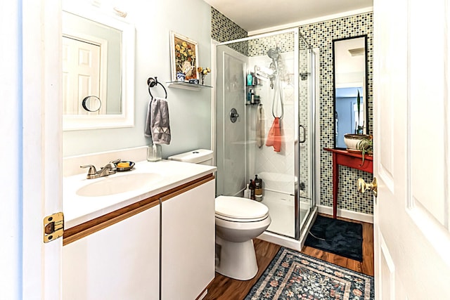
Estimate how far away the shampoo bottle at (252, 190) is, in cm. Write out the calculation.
Endpoints: (252, 179), (251, 199)
True span ≈ 22.0 cm
Span in the image = √((252 − 251)² + (199 − 179)²) = 20 px
Focal length ≈ 260 px
Depth = focal length × true span / span in the image = 260 × 22.0 / 20 = 286.0 cm
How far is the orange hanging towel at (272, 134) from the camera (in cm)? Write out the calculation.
Endpoints: (278, 117), (274, 151)
True span ≈ 35.9 cm
Span in the image = √((278 − 274)² + (151 − 117)²) = 34 px
Depth = focal length × true span / span in the image = 260 × 35.9 / 34 = 274.5 cm
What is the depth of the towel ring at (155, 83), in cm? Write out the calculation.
Endpoints: (152, 77), (152, 98)
True span ≈ 15.5 cm
Span in the image = 98 − 77 = 21 px
Depth = focal length × true span / span in the image = 260 × 15.5 / 21 = 191.9 cm
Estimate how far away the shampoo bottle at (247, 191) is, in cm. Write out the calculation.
Endpoints: (248, 183), (247, 198)
True span ≈ 16.7 cm
Span in the image = √((248 − 247)² + (198 − 183)²) = 15 px
Depth = focal length × true span / span in the image = 260 × 16.7 / 15 = 289.5 cm
